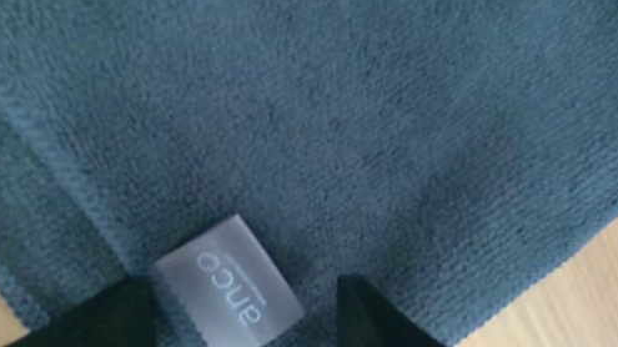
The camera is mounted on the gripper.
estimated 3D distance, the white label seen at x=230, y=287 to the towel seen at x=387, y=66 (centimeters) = 6.2
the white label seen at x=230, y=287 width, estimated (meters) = 0.020
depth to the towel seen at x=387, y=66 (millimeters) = 115
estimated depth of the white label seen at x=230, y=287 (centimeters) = 10.1
